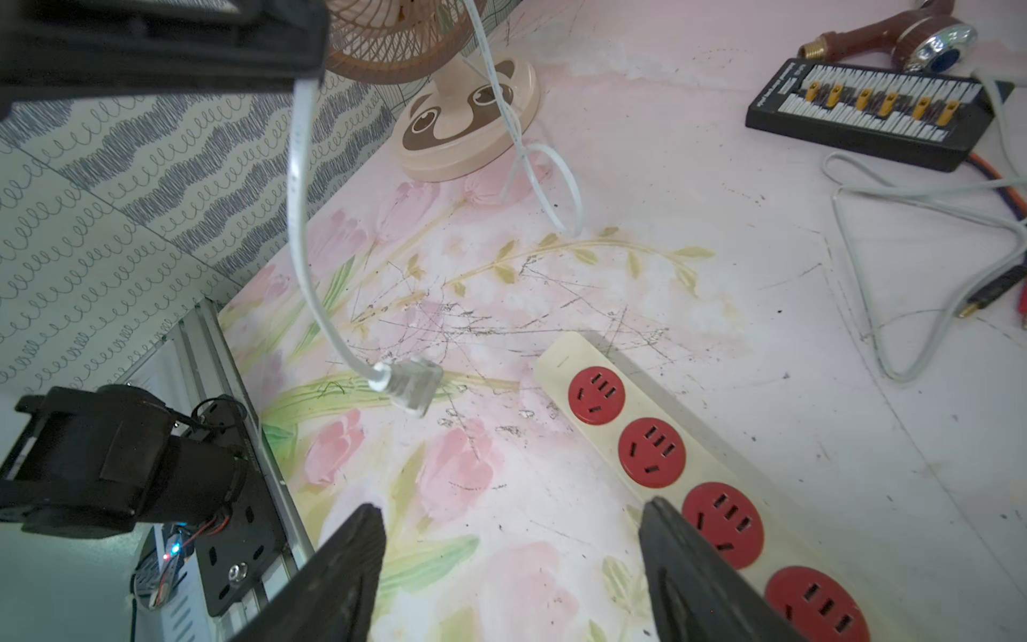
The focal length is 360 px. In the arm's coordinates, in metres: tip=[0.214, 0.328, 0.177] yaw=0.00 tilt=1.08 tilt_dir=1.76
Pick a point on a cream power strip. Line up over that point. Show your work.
Cream power strip: at (658, 458)
Spot straight below the gripper: (594, 548)
Offset right in the picture ~ 0.046 m
Offset up in the picture ~ 0.041 m
Picture right, in the arm's axes = (cos(yaw), sin(yaw)) = (cos(0.00), sin(0.00)) = (1.000, 0.000)
Picture up, in the arm's axes = (-sin(yaw), cos(yaw)) = (0.000, 1.000)
Move = offset right * picture right + offset up * picture up = 0.046 * (1.000, 0.000) + 0.041 * (0.000, 1.000) = (0.046, 0.041) m
Goal = tip + move = (0.214, 0.328) + (0.046, 0.041) = (0.260, 0.369) m
Distance to move = sqrt(0.046**2 + 0.041**2) = 0.062 m
Lined up before the move (within 0.02 m)? 0.062 >= 0.02, so no
